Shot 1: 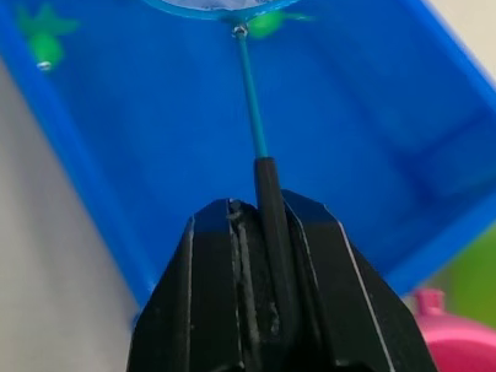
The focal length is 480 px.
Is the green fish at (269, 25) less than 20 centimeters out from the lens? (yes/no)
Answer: no
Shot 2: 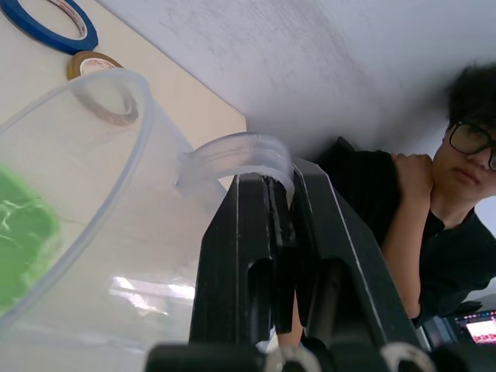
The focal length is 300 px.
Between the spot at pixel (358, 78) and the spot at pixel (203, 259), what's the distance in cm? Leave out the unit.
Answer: 74.7
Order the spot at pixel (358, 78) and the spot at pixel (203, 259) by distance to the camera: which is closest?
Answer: spot at pixel (203, 259)
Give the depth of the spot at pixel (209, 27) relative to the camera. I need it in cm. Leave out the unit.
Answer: 56.2
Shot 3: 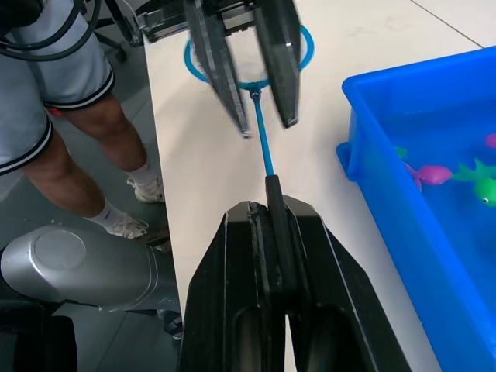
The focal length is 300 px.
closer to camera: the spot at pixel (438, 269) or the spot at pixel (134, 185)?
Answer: spot at pixel (438, 269)
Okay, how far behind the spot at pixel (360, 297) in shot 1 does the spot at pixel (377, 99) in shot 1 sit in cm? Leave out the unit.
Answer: 21.9
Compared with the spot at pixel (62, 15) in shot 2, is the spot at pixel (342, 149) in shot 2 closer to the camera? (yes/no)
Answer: no
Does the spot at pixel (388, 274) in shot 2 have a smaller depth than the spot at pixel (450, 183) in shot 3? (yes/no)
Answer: yes
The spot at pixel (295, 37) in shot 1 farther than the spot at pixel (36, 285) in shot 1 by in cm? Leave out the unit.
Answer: 7.2
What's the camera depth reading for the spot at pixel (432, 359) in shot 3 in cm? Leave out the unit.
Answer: 18.9
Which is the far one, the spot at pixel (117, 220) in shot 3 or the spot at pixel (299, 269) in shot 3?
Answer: spot at pixel (117, 220) in shot 3
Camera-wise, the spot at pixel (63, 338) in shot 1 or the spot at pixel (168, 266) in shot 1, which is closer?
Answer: spot at pixel (168, 266) in shot 1
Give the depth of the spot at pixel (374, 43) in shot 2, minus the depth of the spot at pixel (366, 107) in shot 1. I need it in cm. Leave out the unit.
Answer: 33.5
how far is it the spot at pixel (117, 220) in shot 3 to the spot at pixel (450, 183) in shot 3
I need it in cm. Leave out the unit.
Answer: 94.8
